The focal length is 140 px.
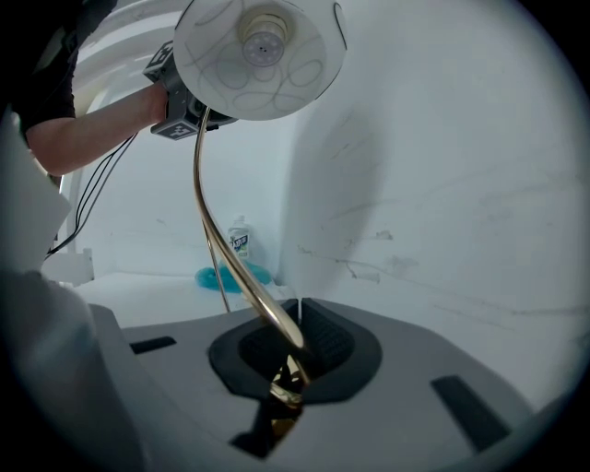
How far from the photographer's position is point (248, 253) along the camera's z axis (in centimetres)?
39.7

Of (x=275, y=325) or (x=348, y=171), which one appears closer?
(x=275, y=325)

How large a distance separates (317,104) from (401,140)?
0.19m

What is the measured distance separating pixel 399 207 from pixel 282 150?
0.39 metres

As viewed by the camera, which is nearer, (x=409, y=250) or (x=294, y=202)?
(x=409, y=250)

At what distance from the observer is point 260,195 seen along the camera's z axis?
0.44 meters

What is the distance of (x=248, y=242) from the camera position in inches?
15.77

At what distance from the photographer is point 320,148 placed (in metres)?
0.18

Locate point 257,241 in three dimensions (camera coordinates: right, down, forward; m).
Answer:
(-0.122, 0.025, 0.418)

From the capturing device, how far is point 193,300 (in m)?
0.23

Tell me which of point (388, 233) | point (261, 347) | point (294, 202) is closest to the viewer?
point (261, 347)

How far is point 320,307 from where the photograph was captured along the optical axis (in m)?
0.09

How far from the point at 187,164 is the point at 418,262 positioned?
585 mm

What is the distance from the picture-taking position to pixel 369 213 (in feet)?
0.34

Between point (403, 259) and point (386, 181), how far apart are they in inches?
2.19

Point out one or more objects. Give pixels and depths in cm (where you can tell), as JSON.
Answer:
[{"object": "curved gold stem", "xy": [217, 239]}, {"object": "small bottle", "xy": [240, 241], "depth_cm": 39.2}]

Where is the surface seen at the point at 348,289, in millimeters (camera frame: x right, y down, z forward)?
(49, 52, 122)

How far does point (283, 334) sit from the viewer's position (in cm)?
7.3
